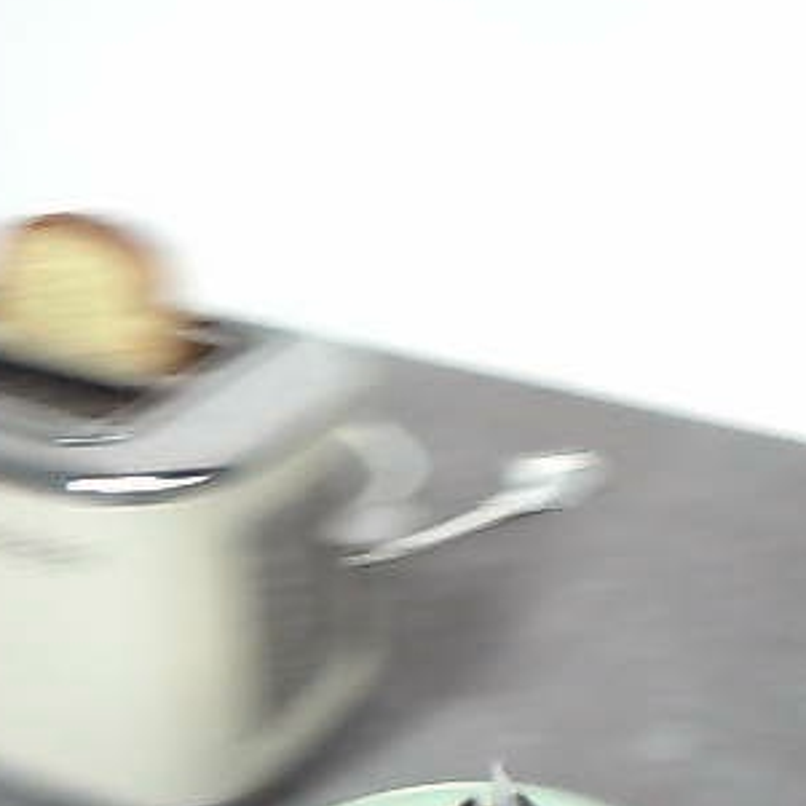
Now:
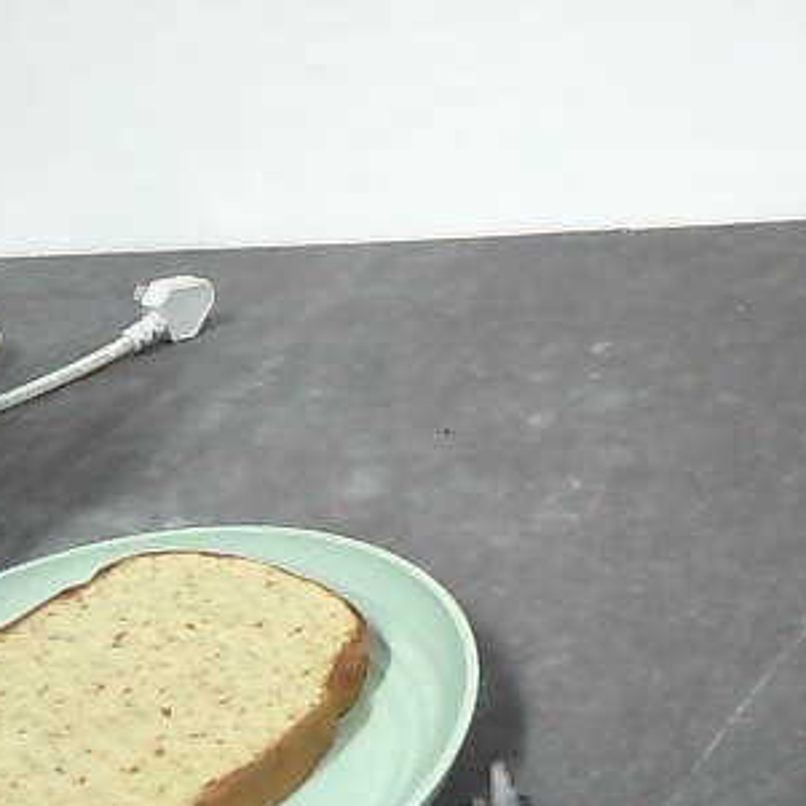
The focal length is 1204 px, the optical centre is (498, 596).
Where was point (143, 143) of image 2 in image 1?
[549, 302]
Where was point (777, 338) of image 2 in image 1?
out of view
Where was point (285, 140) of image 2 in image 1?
[671, 329]
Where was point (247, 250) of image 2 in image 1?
[613, 404]
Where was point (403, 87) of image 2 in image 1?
[789, 312]
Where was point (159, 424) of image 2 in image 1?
[514, 613]
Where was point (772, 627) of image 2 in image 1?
out of view
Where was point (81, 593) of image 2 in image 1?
out of view
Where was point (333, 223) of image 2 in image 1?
[694, 404]
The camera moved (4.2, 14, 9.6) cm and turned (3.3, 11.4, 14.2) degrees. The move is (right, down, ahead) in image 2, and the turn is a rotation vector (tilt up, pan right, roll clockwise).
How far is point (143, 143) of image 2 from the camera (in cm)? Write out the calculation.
Same point in image 1: (549, 302)
Lens distortion: small
With the camera's turn undone = (549, 302) rotated by (-3.3, -11.4, -14.2) degrees = (245, 396)
Parallax in y = 396 - 143 = 253 px
Pixels from centre = 396 - 596 = -200 px
Depth = (focal length · move down - pixels from centre · move ahead) / parallax = (1204 · 14 - (-200) · 9.6) / 253 = (16856 - (-1920)) / 253 = 18776 / 253 = 74.2 cm
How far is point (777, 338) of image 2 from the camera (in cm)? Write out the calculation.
Same point in image 1: out of view, so can't triangulate
Estimated depth ≈ 56.6 cm
